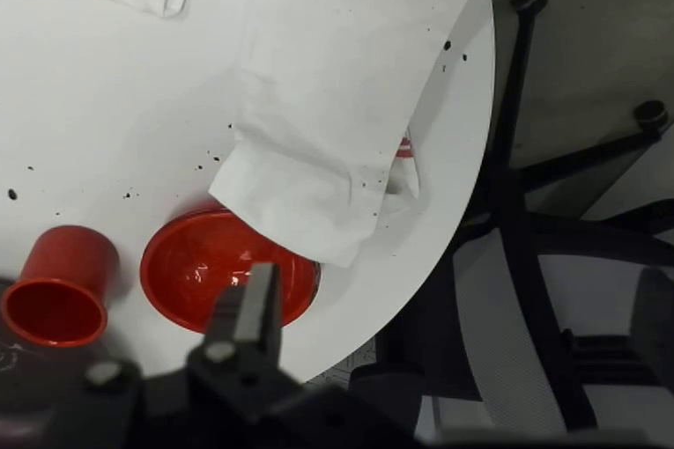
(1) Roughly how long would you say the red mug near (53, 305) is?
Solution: About 11.2 cm.
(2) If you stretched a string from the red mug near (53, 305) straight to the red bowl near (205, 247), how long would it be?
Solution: About 14.9 cm.
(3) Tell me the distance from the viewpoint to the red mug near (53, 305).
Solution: About 60.2 cm.
